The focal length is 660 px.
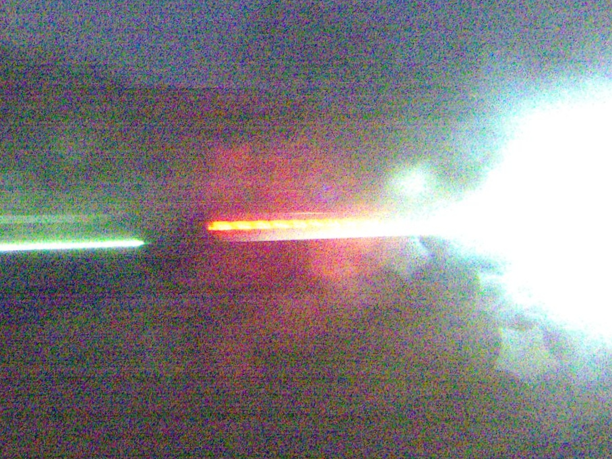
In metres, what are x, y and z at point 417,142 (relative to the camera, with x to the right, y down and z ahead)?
(8.06, -6.26, 51.26)

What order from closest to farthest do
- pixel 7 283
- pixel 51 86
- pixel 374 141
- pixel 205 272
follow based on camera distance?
pixel 7 283
pixel 205 272
pixel 51 86
pixel 374 141

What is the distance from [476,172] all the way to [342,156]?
554 inches

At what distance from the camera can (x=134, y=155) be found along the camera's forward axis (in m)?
33.7

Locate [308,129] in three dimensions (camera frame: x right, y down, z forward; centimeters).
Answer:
(10, -662, 4592)

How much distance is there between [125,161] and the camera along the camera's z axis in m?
33.4

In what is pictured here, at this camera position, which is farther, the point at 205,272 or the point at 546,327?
the point at 205,272

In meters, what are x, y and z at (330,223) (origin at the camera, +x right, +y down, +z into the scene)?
(0.21, -0.06, 6.31)

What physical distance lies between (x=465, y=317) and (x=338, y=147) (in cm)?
4086

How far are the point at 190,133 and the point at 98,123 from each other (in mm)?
6157

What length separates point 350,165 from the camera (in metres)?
44.4

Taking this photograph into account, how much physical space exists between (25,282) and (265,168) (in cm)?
3507

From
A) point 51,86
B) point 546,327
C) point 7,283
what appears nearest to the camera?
point 7,283

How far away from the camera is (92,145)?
33527 mm

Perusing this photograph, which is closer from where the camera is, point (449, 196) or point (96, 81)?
point (96, 81)

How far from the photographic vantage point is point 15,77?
3243 centimetres

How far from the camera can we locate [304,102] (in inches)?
1791

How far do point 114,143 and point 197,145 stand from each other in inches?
278

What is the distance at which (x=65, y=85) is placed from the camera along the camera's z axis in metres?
34.2

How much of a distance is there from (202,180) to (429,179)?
18.7m

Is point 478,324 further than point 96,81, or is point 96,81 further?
point 96,81

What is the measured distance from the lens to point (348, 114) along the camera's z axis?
49.2 metres

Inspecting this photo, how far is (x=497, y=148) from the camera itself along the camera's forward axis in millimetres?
54296
